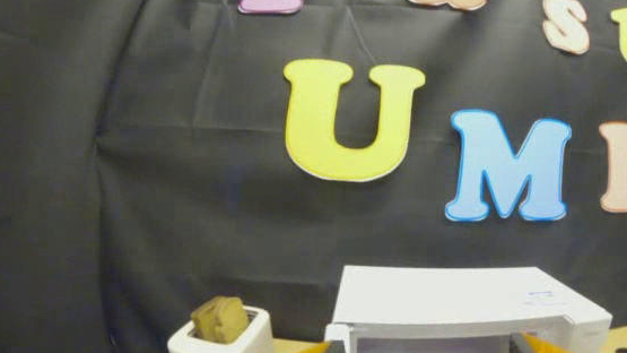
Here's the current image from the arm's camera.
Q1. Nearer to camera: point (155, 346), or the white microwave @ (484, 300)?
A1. Closer: the white microwave @ (484, 300)

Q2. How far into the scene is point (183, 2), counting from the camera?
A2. Around 0.877 m.

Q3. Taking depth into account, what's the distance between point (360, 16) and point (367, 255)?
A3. Looks like 0.702 m.

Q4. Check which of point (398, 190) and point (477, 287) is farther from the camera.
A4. Point (398, 190).

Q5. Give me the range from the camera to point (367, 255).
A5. Maybe 0.840 m.

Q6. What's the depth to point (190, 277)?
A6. Point (190, 277) sits about 0.849 m away.

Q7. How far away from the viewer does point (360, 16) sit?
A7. It's roughly 0.882 m from the lens.

